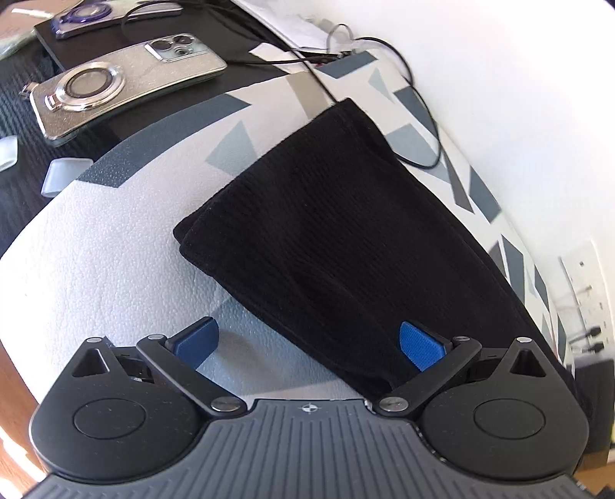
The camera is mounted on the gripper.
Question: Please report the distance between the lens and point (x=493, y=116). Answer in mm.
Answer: 378 millimeters.

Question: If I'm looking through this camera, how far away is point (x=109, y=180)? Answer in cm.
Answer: 13.9 centimeters.

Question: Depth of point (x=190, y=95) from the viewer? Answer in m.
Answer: 0.191 meters.

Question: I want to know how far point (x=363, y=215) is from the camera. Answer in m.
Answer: 0.208 meters.

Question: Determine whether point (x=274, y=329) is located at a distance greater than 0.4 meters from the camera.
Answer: No.

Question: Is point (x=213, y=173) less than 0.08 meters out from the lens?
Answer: No.

